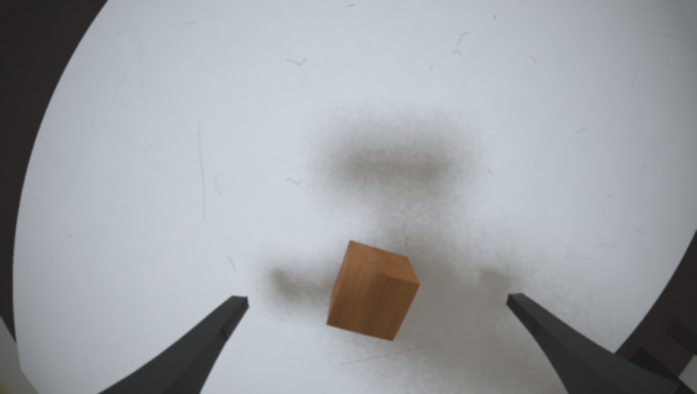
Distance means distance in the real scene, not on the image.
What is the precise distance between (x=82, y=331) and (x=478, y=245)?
0.360 metres

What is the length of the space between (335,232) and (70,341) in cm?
35.0

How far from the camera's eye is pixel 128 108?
131 mm

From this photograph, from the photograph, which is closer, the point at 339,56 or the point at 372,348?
the point at 339,56

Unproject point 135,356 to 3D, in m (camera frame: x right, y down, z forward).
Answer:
(-0.186, 0.140, 0.164)

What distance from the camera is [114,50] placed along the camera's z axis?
0.407 ft

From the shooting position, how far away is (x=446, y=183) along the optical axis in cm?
13.2

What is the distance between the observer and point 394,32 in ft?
0.397

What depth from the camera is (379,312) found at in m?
0.111

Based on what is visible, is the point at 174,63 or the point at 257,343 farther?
the point at 257,343

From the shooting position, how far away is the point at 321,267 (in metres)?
0.142

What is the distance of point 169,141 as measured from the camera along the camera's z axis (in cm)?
13.3

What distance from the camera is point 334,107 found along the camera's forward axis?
0.422 feet

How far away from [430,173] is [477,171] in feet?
0.085

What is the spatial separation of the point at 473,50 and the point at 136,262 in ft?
0.795

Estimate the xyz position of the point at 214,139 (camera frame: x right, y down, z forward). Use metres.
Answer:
(-0.071, -0.030, 0.133)
